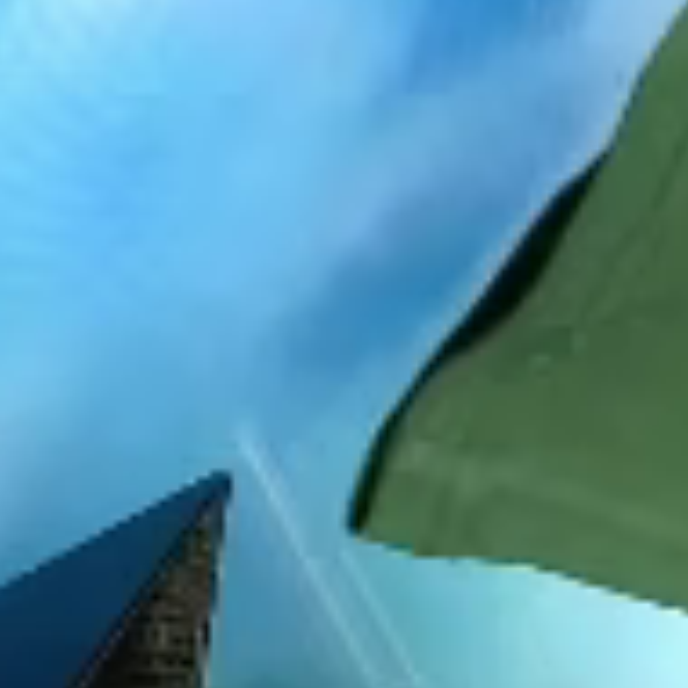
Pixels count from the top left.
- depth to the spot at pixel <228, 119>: 23.2 cm
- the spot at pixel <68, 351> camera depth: 24.1 cm
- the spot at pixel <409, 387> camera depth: 26.1 cm
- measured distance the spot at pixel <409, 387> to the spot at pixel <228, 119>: 5.3 cm
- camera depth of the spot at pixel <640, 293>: 26.6 cm
